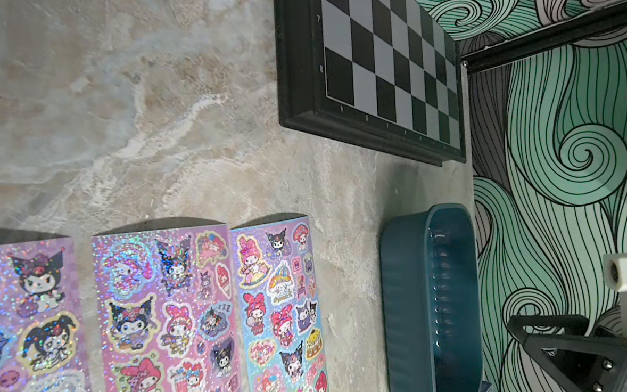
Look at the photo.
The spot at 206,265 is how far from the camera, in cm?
25.1
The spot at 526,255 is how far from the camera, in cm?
68.6
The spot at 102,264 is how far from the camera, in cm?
21.1
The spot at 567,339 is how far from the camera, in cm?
30.8
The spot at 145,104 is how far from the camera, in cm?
23.9
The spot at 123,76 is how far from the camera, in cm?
23.2
